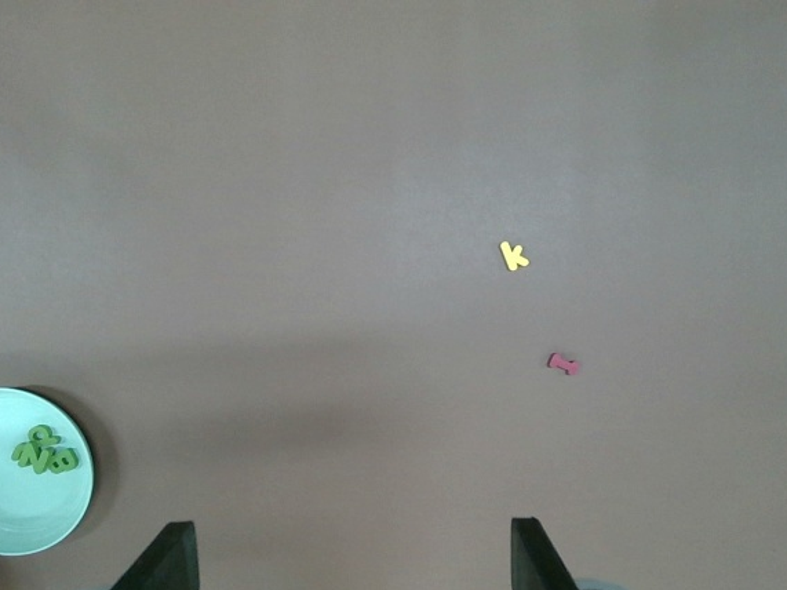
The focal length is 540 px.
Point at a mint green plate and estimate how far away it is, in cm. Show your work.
Pixel: (6, 509)
Edge pixels: (19, 390), (19, 554)
Size in pixels = 554 - 390 = 164 px
Real size ~ 19.4 cm
Distance from the camera = focal length * real size / size in pixels = 540 * 19.4 / 164 = 63.9 cm
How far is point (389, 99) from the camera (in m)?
0.579
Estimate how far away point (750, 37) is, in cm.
56.8
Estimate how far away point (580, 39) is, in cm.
57.0
